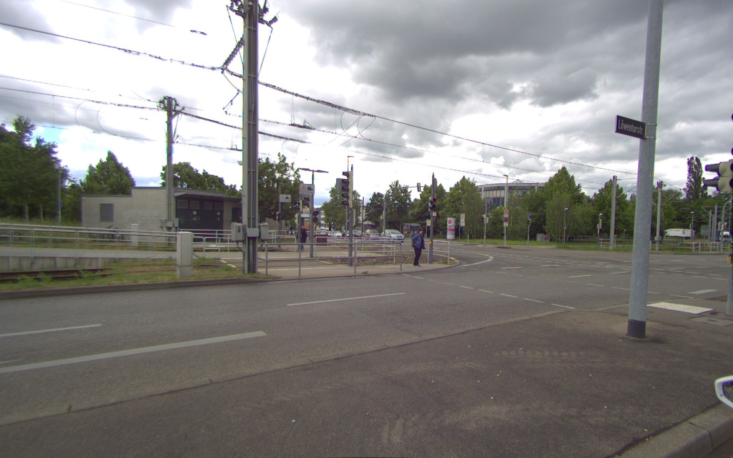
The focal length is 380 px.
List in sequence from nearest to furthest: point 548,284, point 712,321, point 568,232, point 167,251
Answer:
point 712,321 → point 548,284 → point 167,251 → point 568,232

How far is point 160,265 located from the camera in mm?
13085

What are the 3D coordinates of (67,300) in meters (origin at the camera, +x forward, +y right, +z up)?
(7.08, -5.69, -1.25)

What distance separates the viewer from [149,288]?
28.1 ft

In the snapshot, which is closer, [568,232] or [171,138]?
[171,138]

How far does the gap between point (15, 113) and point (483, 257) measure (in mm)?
31135

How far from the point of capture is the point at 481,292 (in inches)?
356

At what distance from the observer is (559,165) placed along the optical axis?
67.0 meters

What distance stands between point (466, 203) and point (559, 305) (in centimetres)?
5636

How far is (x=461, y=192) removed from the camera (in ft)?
240

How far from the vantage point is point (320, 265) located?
14067 millimetres

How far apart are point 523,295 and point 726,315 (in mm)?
3503

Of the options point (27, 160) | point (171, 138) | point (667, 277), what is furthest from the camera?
point (27, 160)

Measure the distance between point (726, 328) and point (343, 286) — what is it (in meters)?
7.14

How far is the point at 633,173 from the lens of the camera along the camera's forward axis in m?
4.92

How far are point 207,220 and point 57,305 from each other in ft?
82.2

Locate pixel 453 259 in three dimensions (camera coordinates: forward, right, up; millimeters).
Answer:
(17783, 3970, -1275)

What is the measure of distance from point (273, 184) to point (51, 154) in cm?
1515

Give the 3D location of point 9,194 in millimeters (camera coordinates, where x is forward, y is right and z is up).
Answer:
(25695, -24619, 2459)

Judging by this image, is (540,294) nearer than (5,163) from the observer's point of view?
Yes

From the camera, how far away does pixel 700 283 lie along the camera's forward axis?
11.1 m

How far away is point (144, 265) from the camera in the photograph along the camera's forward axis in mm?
12778
